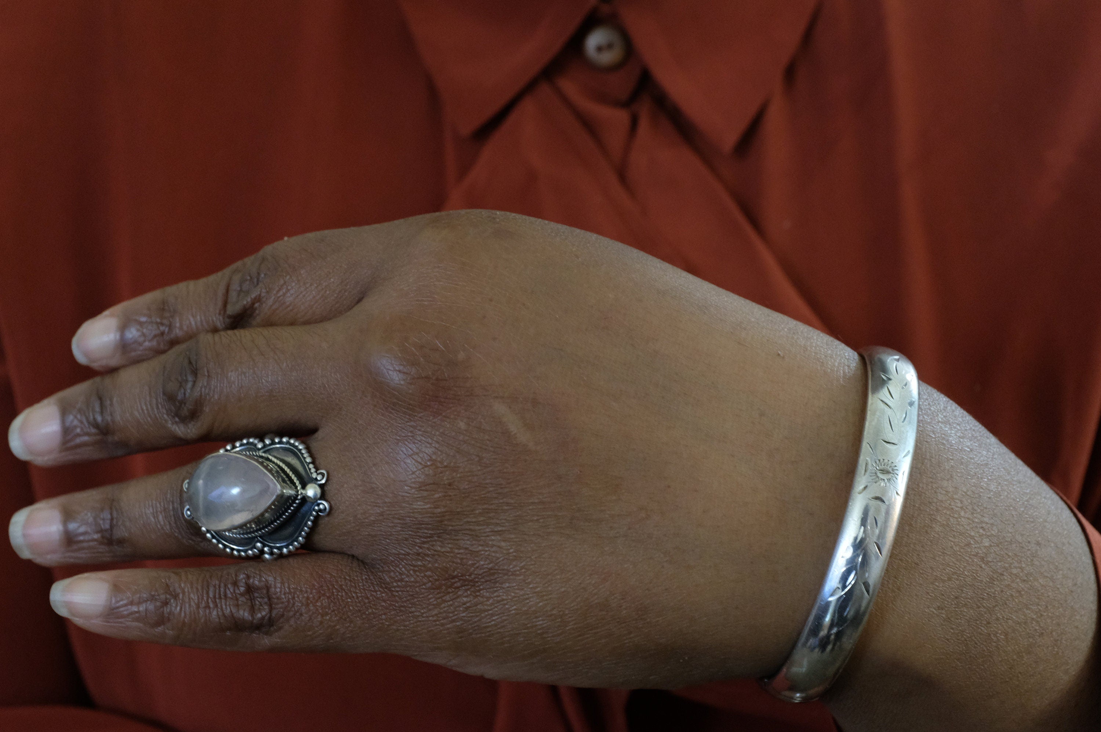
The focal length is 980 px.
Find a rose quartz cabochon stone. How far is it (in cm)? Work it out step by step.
Pixel: (229, 491)
Edges: (187, 500), (278, 483)
Size in pixels = √((278 − 187)² + (500 − 483)²) = 93 px
Physical size ≈ 1.7 cm
Distance = focal length × physical size ÷ size in pixels = 980 × 1.7 ÷ 93 = 17.9 cm
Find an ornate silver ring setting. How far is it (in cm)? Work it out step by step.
Pixel: (257, 496)
Edges: (184, 509), (324, 483)
Size in pixels = √((324 − 184)² + (509 − 483)²) = 142 px
Physical size ≈ 2.6 cm
Distance = focal length × physical size ÷ size in pixels = 980 × 2.6 ÷ 142 = 17.9 cm
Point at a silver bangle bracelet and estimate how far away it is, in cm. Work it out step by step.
Pixel: (860, 532)
Edges: (807, 700), (906, 360)
Size in pixels = √((906 − 807)² + (700 − 360)²) = 354 px
Physical size ≈ 6.5 cm
Distance = focal length × physical size ÷ size in pixels = 980 × 6.5 ÷ 354 = 18.0 cm
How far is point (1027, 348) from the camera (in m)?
0.240
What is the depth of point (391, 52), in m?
0.254
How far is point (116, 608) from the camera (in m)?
0.186
